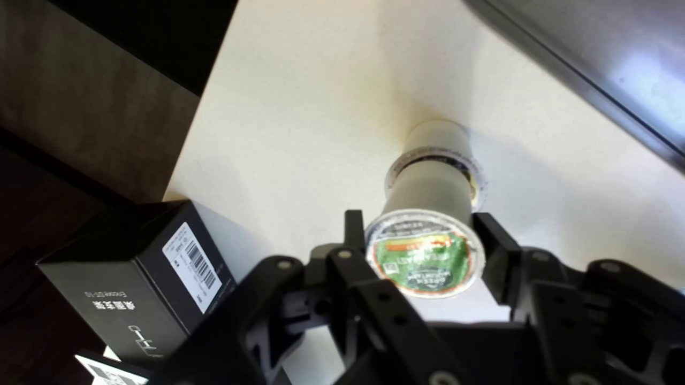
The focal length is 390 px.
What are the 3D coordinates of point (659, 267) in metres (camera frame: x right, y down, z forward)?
(0.197, 0.046, 0.247)

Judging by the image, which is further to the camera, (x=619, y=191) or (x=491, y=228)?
(x=619, y=191)

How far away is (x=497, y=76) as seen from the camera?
19.9 centimetres

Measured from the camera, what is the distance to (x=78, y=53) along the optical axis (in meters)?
1.285

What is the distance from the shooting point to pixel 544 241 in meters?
0.253

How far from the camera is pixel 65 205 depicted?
144.6 cm

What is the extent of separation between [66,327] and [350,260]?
1.395 meters

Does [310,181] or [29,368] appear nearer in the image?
[310,181]

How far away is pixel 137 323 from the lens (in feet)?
0.926

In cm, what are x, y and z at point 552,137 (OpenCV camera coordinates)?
(11.2, -3.1, 21.2)

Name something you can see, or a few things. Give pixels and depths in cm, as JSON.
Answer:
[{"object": "black box", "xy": [155, 278], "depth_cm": 25.4}]

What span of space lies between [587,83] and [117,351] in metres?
0.370

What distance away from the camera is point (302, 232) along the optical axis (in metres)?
0.292

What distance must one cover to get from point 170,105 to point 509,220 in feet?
4.340

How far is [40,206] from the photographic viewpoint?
1395 millimetres

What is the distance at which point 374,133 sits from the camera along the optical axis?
9.13 inches

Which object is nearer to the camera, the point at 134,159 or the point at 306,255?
the point at 306,255

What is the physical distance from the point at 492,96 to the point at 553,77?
0.096ft
